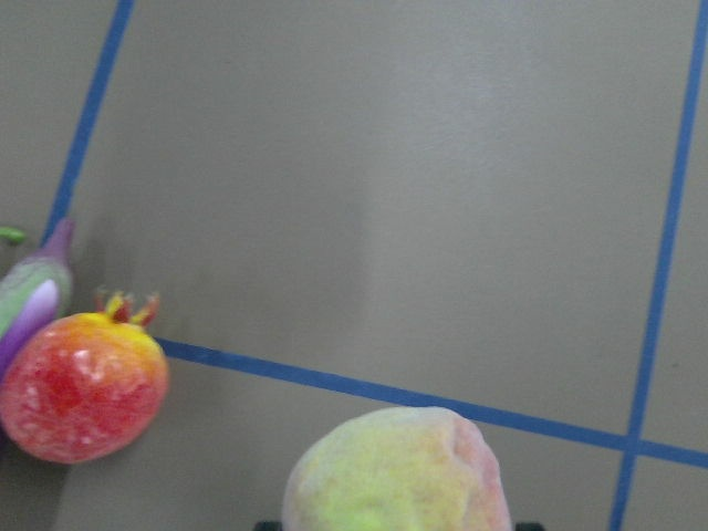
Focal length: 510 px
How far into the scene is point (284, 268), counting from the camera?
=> 33.2 cm.
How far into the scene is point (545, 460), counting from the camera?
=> 34.1 cm.
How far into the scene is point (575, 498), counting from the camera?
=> 34.2 cm.
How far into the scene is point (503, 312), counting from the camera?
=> 34.5 cm.
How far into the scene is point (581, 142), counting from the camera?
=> 36.1 cm.
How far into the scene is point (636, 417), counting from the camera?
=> 35.1 cm.
